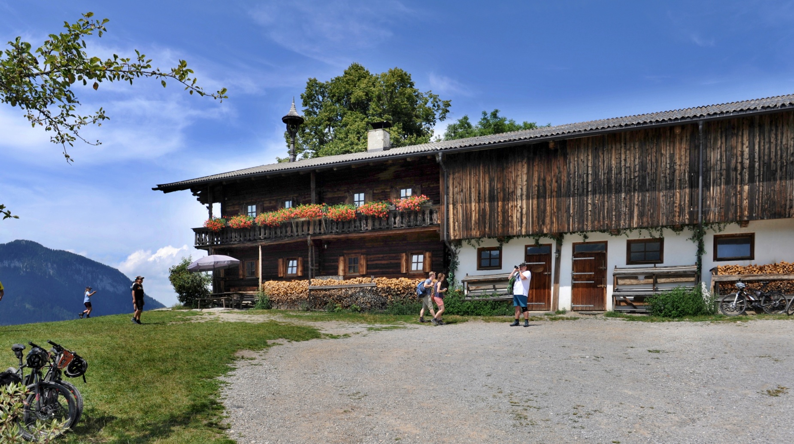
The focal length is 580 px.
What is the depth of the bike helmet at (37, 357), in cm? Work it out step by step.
Opposite edges: (38, 346), (38, 369)
Physical span: about 28.9 cm
Apparent span = 369 - 346 = 23 px
Depth = focal length * physical span / apparent span = 580 * 28.9 / 23 = 728.8 cm
